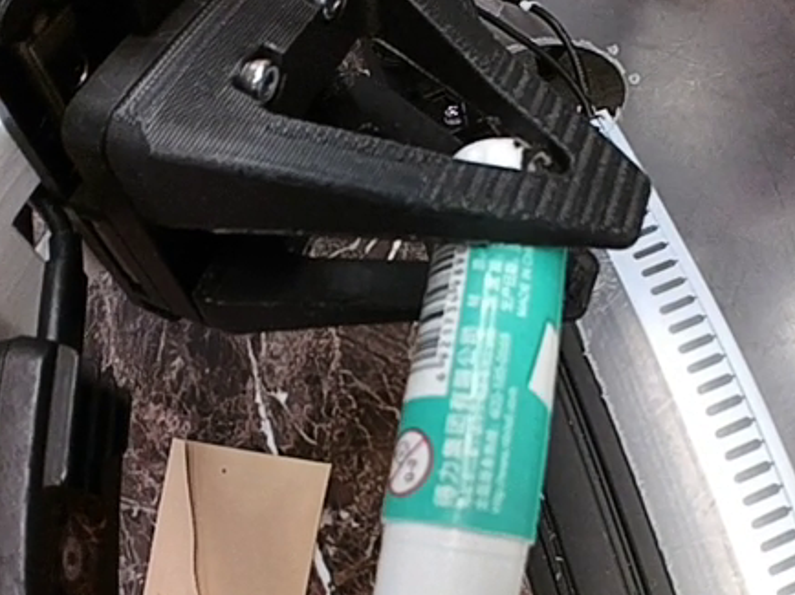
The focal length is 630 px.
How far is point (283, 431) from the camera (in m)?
0.33
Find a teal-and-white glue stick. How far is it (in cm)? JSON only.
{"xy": [462, 502], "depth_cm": 8.3}
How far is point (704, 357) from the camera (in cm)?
27.3
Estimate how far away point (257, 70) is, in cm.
8.0
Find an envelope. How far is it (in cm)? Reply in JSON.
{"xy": [239, 511], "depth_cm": 32.0}
